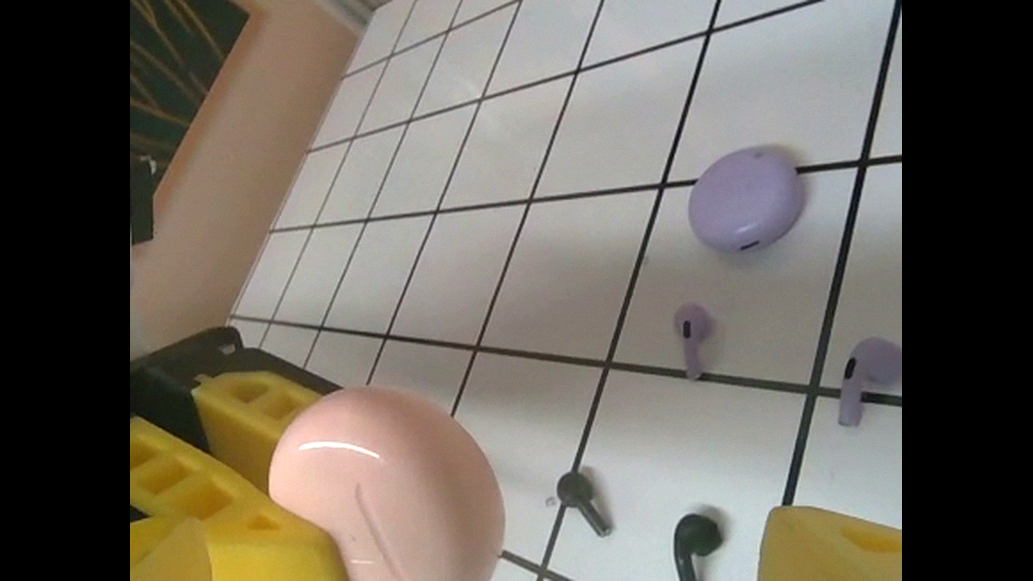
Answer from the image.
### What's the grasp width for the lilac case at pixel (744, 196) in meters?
0.049 m

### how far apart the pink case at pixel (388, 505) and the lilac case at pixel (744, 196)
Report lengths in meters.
0.233 m

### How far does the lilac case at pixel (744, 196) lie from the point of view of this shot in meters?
0.301 m

